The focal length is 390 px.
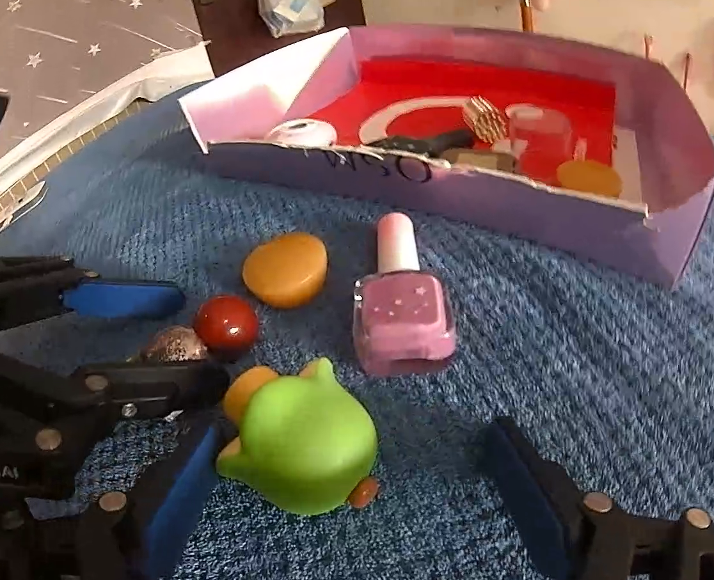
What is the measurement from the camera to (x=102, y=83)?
58.8 centimetres

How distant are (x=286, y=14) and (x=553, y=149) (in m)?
0.99

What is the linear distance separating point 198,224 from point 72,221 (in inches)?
7.12

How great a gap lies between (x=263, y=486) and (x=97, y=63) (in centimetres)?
84.8

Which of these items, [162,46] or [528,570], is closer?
[528,570]

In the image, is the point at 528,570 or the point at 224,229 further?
the point at 224,229

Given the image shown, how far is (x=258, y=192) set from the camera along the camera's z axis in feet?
0.81

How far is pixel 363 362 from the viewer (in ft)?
0.45

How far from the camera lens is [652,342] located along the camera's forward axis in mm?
125

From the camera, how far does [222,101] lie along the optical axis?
0.27m

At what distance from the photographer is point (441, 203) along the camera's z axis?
0.617ft

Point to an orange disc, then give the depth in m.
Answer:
(285,270), 0.163 m

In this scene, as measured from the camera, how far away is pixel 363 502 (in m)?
0.10

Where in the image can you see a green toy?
[301,444]

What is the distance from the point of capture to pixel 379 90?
1.186 ft

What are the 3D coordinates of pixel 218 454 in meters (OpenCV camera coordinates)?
(-0.040, 0.047, 0.100)

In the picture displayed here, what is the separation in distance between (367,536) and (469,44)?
379mm

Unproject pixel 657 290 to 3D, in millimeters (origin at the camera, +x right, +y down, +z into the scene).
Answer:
(139, -3, 143)

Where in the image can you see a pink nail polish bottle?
(403, 310)

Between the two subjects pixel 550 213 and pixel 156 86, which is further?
pixel 156 86
